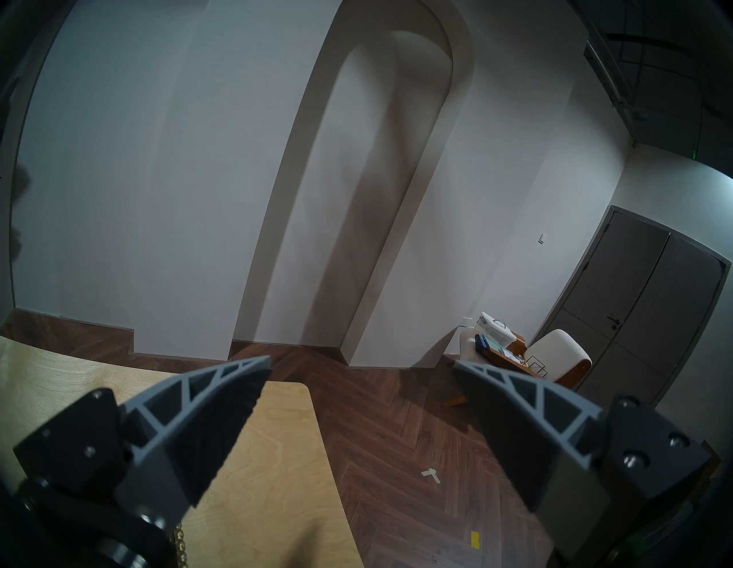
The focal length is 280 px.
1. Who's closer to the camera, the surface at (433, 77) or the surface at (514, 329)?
The surface at (433, 77), it seems.
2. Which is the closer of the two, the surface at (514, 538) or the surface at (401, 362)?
The surface at (514, 538), by the look of it.
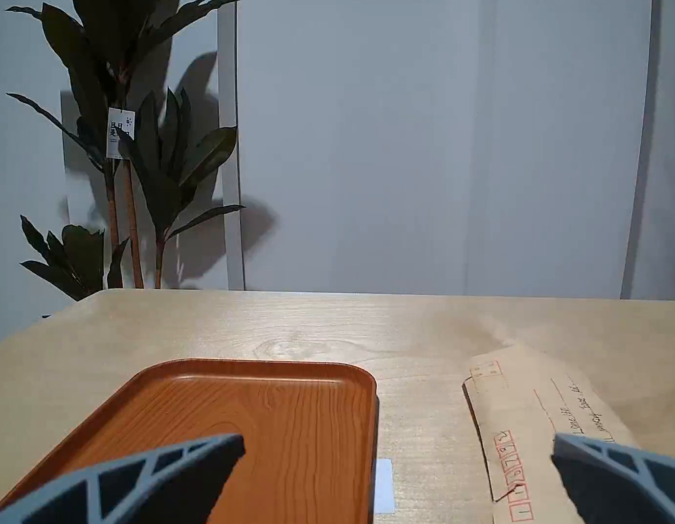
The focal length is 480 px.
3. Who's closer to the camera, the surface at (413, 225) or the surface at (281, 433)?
The surface at (281, 433), it seems.
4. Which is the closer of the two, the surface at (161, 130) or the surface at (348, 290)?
The surface at (161, 130), by the look of it.
